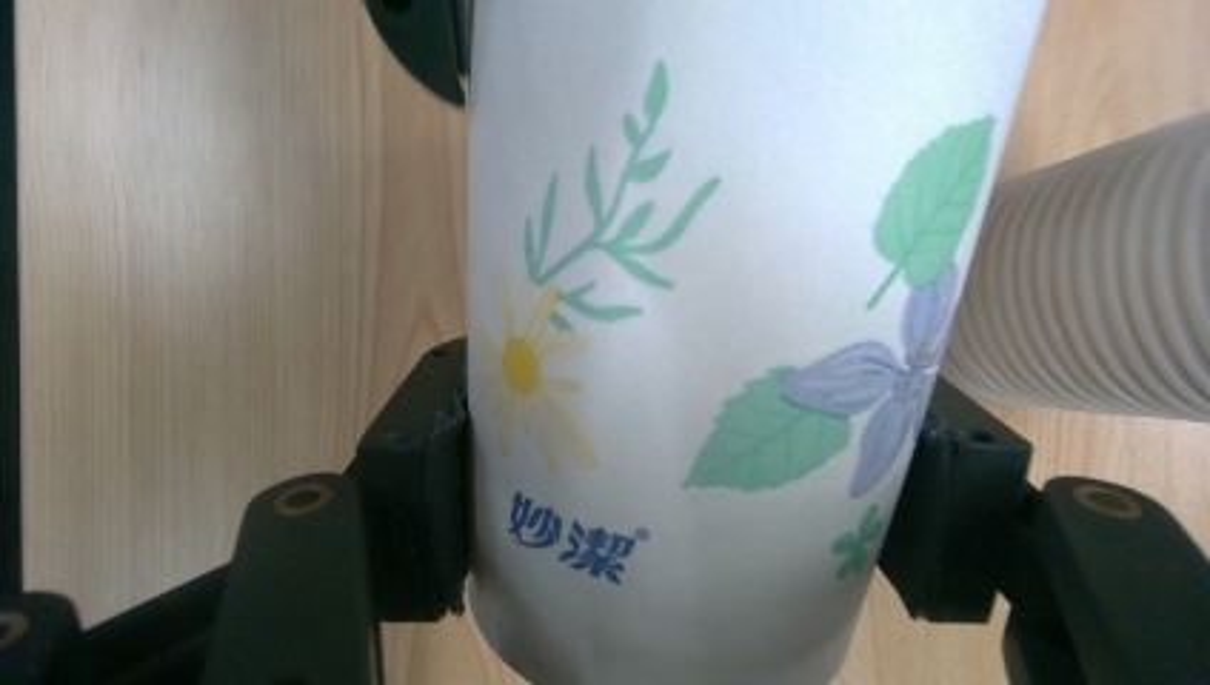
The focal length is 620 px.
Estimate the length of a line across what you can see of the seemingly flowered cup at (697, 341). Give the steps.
True size ≈ 5.1 cm
Edge pixels: (472, 341), (943, 341)
Size in the image = 943 - 472 = 471 px
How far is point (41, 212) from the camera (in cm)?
15.9
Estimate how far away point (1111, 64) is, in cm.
21.6
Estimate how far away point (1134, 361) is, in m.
0.134
